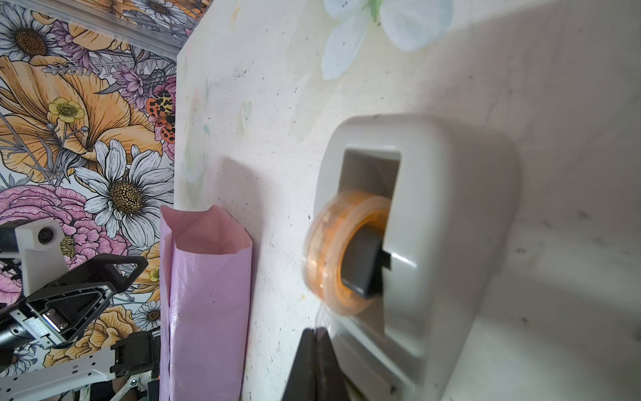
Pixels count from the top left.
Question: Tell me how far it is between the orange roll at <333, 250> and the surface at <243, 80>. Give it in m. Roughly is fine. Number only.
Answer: 0.28

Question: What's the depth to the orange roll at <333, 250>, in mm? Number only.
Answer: 72

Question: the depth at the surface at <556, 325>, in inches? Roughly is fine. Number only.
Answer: 3

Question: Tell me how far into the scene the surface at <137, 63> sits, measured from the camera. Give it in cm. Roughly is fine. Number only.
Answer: 68

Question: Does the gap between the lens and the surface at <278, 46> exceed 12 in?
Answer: nope

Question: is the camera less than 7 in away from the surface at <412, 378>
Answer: yep

